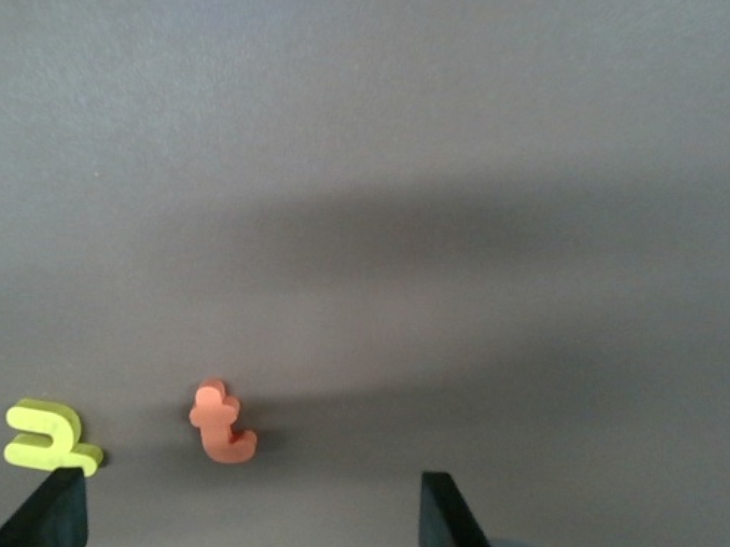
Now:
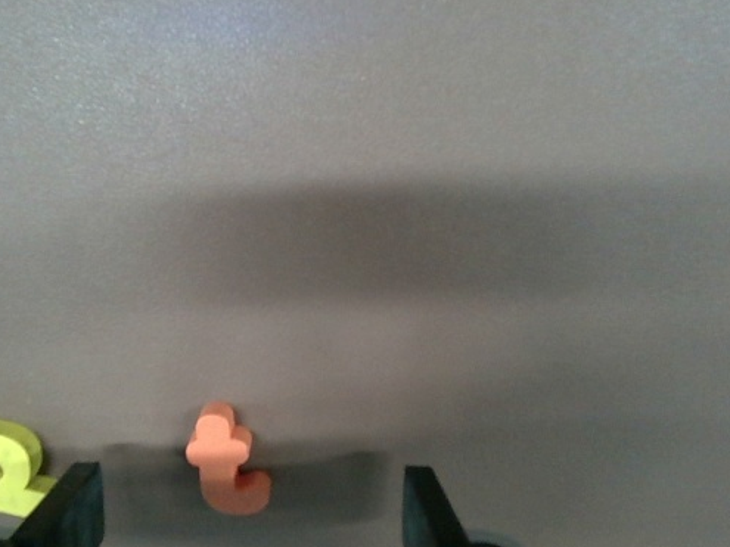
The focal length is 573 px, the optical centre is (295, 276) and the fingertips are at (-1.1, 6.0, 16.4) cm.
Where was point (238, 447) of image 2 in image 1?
[229, 411]
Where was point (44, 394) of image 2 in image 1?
[81, 379]
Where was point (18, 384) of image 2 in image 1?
[60, 372]
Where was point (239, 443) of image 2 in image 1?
[229, 407]
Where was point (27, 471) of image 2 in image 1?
[71, 438]
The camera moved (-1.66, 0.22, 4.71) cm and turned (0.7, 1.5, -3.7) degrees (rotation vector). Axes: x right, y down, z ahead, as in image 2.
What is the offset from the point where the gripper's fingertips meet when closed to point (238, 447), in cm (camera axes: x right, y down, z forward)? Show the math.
In image 1: (229, 411)
Lens distortion: small
With the camera's turn undone = (229, 411) rotated by (-0.7, -1.5, 3.7) degrees = (205, 414)
Parallax in x = 205 - 238 = -33 px
Pixels from centre = 205 - 295 = -90 px
Depth = (focal length · move right - pixels from centre · move ahead) / parallax = (573 · (-1.66) - (-90) · 4.71) / (-33) = (-951.18 - (-423.9)) / (-33) = -527.28 / (-33) = 16.0 cm
Right of the camera = (x - centre x) · depth / focal length = (238 - 295) · 16.0 / 573 = -1.6 cm
Down from the camera = (y - centre y) · depth / focal length = (447 - 276) · 16.0 / 573 = 4.8 cm
Offset = (right, down, depth) - fingertips = (-1.6, 4.8, 16.0) - (-1.1, 6.0, 16.4) = (-0.5, -1.2, -0.4) cm
Between the fingers? maybe
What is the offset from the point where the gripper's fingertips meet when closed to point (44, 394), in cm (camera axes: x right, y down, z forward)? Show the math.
In image 1: (81, 379)
Lens distortion: small
With the camera's turn undone = (81, 379) rotated by (-0.7, -1.5, 3.7) degrees = (57, 373)
Parallax in y = 373 - 394 = -21 px
Pixels from centre = 373 - 276 = 97 px
Depth = (focal length · move down - pixels from centre · move ahead) / parallax = (573 · 0.22 - 97 · 4.71) / (-21) = (126.06 - 456.87) / (-21) = -330.81 / (-21) = 15.8 cm
Right of the camera = (x - centre x) · depth / focal length = (44 - 295) · 15.8 / 573 = -6.9 cm
Down from the camera = (y - centre y) · depth / focal length = (394 - 276) · 15.8 / 573 = 3.3 cm
Offset = (right, down, depth) - fingertips = (-6.9, 3.3, 15.8) - (-1.1, 6.0, 16.4) = (-5.8, -2.7, -0.6) cm
Between the fingers? no
